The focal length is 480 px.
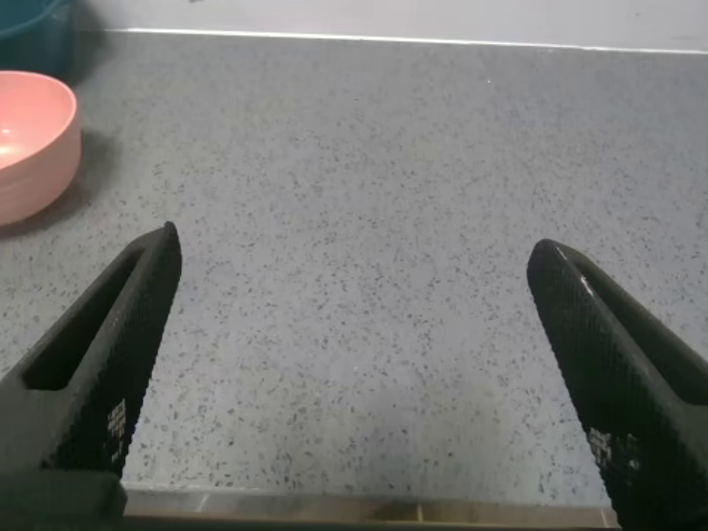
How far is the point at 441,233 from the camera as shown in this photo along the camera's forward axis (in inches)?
14.66

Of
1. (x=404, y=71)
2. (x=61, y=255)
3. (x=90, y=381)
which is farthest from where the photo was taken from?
(x=404, y=71)

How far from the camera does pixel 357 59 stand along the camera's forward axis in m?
0.58

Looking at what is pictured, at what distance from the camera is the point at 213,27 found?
59.9 cm

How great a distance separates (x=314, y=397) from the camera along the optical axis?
268 mm

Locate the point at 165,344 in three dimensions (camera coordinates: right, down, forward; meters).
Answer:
(-0.115, 0.048, 0.284)

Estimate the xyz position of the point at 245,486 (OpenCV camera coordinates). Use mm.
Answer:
(-53, 108, 230)

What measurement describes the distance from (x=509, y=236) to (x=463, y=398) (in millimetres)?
150

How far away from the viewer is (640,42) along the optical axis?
0.63m

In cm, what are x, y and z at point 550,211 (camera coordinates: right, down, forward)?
(15.8, -4.3, 40.1)

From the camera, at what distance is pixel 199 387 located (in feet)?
0.87

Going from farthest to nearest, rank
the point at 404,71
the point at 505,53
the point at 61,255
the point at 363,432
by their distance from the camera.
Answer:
the point at 505,53 → the point at 404,71 → the point at 61,255 → the point at 363,432

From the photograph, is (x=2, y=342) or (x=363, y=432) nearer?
(x=363, y=432)

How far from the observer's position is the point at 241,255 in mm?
340

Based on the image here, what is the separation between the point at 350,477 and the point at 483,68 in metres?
0.51

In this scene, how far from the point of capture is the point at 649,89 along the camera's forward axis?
0.57 meters

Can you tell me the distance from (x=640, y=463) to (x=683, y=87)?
0.64 metres

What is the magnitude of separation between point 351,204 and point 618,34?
473mm

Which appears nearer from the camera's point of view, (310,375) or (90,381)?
(90,381)

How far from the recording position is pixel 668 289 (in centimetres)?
34.8

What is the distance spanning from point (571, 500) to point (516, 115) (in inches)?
15.09

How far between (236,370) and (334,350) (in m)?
0.06

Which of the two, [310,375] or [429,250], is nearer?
[310,375]
